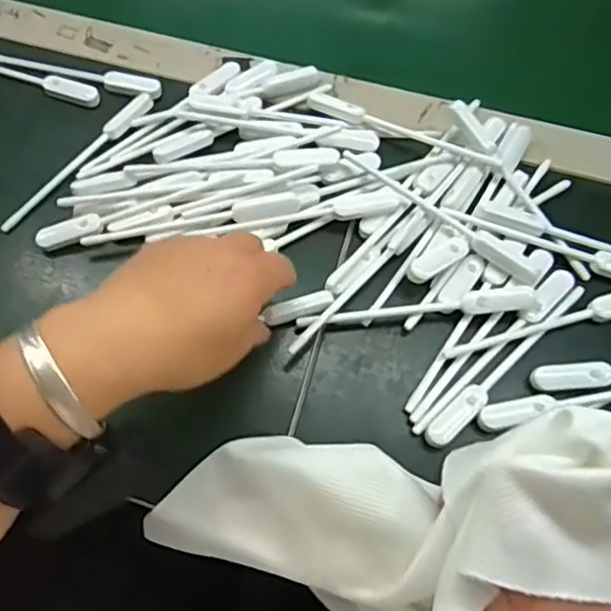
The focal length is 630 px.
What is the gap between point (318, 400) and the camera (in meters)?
0.38

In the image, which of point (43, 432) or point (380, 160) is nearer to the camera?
point (43, 432)

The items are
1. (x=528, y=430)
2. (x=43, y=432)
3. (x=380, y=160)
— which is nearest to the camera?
(x=43, y=432)

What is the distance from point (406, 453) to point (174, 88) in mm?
308

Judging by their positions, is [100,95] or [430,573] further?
[100,95]

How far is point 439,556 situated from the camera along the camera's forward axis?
298 mm

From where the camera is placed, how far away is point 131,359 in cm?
27.6

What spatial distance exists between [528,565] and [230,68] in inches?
14.71

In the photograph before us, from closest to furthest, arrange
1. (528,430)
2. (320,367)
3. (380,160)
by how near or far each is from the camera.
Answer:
(528,430) → (320,367) → (380,160)

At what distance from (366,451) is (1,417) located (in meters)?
0.18

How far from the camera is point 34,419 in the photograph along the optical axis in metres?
0.26

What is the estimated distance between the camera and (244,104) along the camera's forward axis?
17.60 inches

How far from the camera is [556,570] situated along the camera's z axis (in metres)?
0.28

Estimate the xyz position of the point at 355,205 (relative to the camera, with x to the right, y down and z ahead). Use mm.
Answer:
(32, -66, 422)

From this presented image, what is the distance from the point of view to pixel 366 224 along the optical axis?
16.75 inches

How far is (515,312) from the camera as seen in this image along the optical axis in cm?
41.2

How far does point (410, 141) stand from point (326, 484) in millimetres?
257

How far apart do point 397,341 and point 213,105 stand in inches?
8.14

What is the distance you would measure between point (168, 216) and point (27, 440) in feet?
0.63

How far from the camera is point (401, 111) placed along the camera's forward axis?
47.7 centimetres

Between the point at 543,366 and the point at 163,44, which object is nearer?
the point at 543,366

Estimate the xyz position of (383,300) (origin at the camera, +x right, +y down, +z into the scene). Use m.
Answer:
(0.048, -0.004, 0.412)

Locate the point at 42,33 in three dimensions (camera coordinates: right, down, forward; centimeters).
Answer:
(-21.1, -22.0, 48.3)
